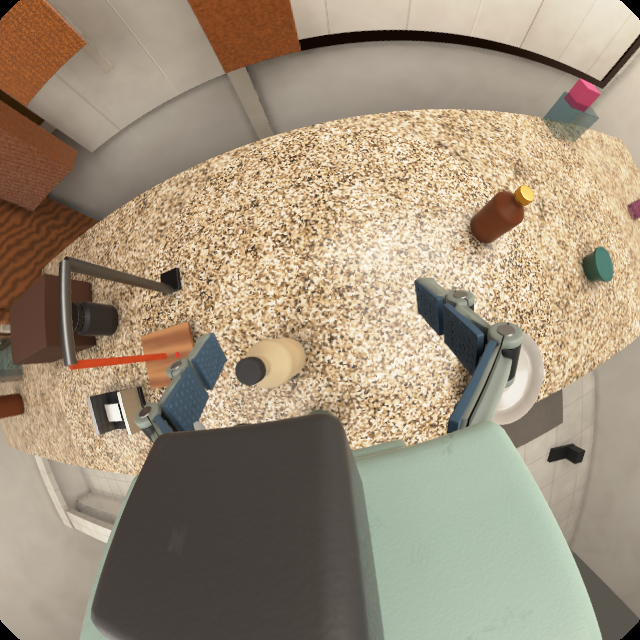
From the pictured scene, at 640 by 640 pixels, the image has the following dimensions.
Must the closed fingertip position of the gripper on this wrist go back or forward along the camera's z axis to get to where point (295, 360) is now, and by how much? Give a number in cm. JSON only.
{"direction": "forward", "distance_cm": 20.8}

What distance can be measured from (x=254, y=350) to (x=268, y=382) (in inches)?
1.85

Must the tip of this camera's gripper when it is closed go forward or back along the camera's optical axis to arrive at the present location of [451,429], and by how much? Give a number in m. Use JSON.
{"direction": "back", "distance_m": 0.105}

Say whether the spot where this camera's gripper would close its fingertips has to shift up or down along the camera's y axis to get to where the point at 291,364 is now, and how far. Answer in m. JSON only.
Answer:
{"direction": "down", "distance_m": 0.059}

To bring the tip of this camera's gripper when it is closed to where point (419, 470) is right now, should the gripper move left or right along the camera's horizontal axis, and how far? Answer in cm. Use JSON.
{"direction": "right", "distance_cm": 2.2}

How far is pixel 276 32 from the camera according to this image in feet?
1.129

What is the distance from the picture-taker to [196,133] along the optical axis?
765 mm

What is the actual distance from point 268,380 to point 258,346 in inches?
1.90

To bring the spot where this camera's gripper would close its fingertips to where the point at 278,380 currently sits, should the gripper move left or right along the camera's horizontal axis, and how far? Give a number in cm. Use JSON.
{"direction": "left", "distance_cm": 5.2}

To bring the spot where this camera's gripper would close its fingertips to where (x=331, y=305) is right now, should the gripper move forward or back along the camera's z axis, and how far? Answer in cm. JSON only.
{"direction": "forward", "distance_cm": 30.5}

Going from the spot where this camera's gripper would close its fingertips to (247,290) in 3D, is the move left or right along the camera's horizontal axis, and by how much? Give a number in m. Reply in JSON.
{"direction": "left", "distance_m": 0.136}

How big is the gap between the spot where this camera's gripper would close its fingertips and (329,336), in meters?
0.305

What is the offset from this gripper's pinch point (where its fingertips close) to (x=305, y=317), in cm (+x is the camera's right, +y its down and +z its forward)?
(-2.3, -0.6, 30.9)

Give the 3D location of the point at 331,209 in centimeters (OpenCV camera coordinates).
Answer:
(2.3, -21.6, 48.7)

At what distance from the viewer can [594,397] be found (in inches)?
45.07

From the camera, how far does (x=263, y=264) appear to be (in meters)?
0.495

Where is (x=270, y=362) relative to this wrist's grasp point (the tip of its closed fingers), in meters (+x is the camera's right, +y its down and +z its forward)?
(-0.059, 0.052, 0.157)

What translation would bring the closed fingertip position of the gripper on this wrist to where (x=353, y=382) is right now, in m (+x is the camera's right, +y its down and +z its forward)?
(0.064, 0.111, 0.294)

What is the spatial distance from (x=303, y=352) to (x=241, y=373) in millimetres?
185

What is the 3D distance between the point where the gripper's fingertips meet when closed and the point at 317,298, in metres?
0.311
